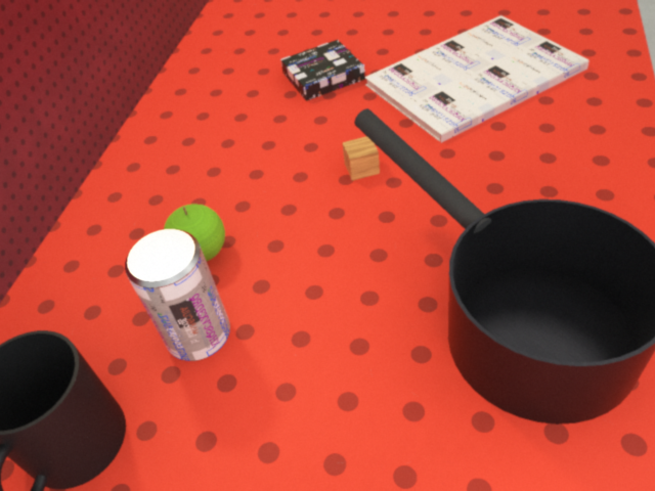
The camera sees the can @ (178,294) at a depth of 20.0 in.
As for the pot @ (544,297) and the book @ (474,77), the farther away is the book.
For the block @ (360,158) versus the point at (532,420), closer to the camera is the point at (532,420).
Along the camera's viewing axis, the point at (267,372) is 22.3 in out.
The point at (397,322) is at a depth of 23.2 in.
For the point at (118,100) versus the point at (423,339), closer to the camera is the point at (423,339).
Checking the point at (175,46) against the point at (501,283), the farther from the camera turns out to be the point at (175,46).
